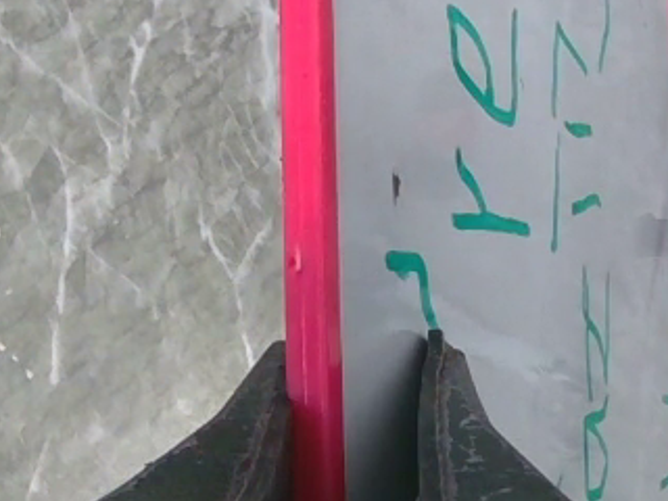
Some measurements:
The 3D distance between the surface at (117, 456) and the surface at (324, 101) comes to 28.3cm.
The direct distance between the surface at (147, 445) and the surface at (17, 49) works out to 17.3cm.
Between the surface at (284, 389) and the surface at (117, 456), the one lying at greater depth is the surface at (117, 456).
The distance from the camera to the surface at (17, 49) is 38.7cm.
